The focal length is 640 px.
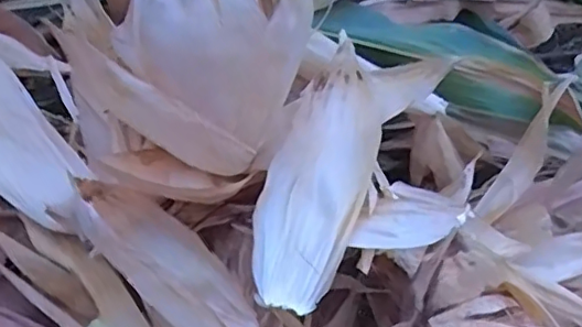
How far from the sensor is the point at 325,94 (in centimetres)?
58.3

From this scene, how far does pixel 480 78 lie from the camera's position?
0.71 m

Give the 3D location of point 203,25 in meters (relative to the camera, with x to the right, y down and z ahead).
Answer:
(-0.065, -0.102, 0.480)

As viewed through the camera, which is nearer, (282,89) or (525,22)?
(282,89)

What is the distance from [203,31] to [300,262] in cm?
19.6

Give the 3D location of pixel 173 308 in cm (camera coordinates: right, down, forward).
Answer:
(-10.1, 12.6, 55.3)

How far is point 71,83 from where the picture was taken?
613 millimetres

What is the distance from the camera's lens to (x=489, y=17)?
0.90 m

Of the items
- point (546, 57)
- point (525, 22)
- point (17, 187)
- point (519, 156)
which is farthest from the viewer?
point (546, 57)

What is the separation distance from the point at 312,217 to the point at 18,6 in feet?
1.61

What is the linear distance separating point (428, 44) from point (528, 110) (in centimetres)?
13.4

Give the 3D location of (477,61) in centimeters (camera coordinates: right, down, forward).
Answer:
(20.4, -11.2, 69.2)

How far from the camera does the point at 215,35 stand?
48.8 centimetres

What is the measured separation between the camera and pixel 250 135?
21.70 inches

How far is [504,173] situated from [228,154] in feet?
1.13

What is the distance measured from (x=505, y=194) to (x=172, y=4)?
1.445ft

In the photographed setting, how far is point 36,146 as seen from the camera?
0.57 m

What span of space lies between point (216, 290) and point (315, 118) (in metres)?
0.18

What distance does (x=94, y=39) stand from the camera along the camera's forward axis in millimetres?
602

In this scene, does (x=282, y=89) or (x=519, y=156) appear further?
(x=519, y=156)

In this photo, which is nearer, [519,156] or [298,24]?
[298,24]

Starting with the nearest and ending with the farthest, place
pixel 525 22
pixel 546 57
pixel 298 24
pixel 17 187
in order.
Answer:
pixel 298 24
pixel 17 187
pixel 525 22
pixel 546 57

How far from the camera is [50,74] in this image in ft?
1.97
